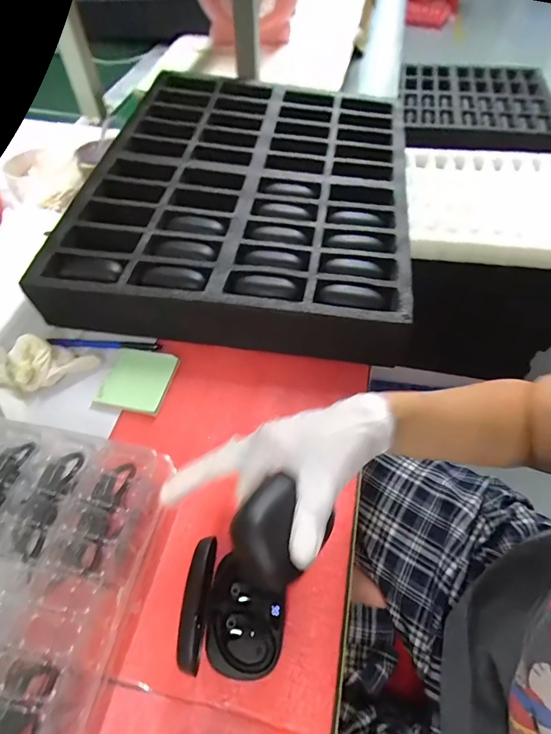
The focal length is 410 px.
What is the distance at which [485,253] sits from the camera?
91.0 cm

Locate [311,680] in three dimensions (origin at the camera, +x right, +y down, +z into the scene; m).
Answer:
(0.028, 0.241, 0.316)

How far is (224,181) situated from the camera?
0.595 m

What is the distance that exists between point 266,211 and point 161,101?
0.360 m

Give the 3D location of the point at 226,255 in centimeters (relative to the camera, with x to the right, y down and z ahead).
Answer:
(-6.0, -13.5, 49.8)

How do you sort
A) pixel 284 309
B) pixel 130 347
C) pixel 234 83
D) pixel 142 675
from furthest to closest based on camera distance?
1. pixel 234 83
2. pixel 130 347
3. pixel 284 309
4. pixel 142 675

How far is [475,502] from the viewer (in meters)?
0.524

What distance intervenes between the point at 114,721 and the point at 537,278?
106.1 centimetres

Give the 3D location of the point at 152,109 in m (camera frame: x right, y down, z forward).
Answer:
(-0.214, -0.450, 0.718)

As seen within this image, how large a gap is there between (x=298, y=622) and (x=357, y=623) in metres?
0.224

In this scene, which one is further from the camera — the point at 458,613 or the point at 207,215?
the point at 207,215

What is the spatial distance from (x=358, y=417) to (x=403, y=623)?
344 millimetres

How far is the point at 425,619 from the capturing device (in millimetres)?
486

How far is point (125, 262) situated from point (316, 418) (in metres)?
0.327

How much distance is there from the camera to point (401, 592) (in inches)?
19.97

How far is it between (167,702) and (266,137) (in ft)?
2.366

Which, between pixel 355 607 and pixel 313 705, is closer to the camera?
pixel 313 705

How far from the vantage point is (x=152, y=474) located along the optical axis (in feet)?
1.177

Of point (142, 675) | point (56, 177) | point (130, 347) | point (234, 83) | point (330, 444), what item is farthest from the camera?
point (234, 83)

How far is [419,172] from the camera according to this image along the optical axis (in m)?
1.237

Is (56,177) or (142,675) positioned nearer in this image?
(142,675)

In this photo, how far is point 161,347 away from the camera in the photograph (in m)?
0.510

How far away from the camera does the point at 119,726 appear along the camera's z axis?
30.3 centimetres
